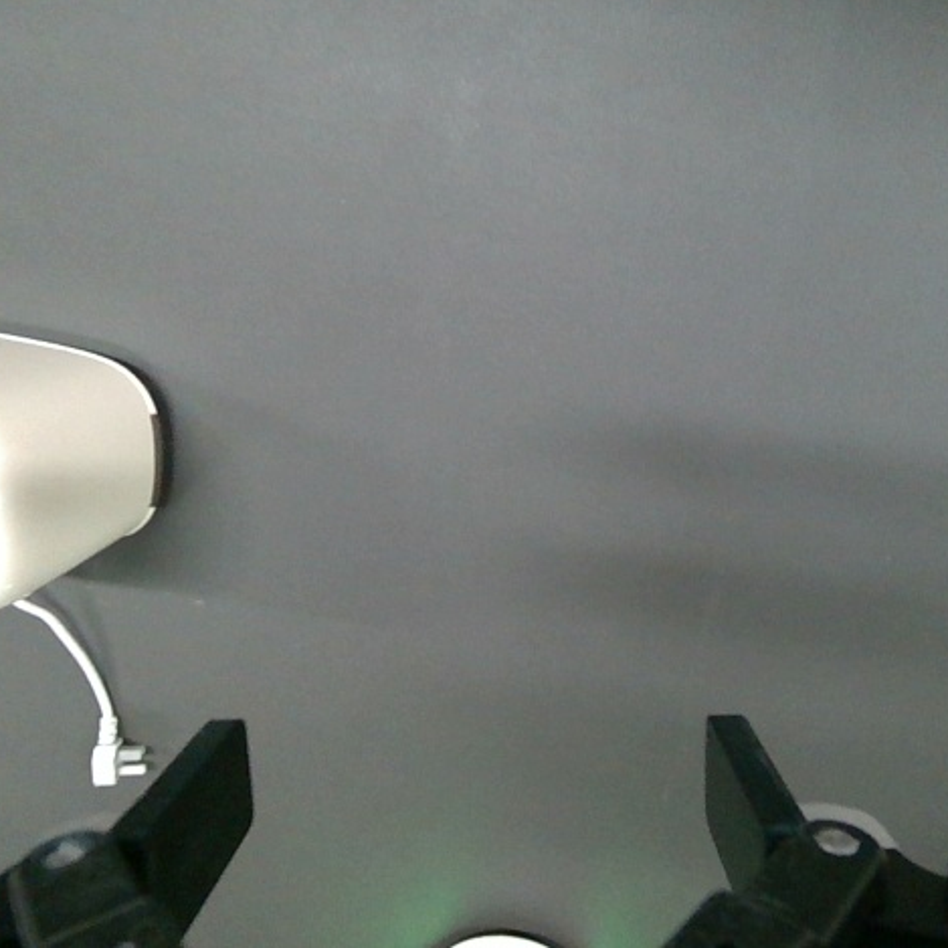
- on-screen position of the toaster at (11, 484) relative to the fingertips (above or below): above
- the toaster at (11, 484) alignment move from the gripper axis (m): left 0.265, up 0.034
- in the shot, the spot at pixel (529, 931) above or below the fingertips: below
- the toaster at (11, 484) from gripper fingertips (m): 0.367
